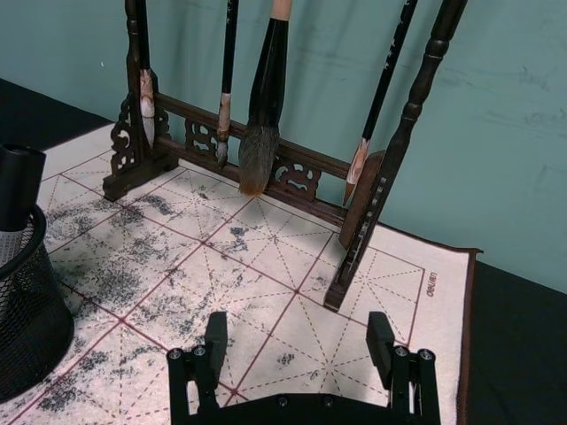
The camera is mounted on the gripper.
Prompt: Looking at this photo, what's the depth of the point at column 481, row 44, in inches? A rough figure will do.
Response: 12 inches

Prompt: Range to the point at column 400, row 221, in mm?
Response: 400 millimeters

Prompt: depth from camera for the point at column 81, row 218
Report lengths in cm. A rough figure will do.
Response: 33 centimeters

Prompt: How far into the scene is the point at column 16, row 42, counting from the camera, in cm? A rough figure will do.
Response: 52 centimeters

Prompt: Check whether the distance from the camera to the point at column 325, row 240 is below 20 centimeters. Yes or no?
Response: no

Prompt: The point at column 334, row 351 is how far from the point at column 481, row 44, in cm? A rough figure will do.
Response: 28 centimeters

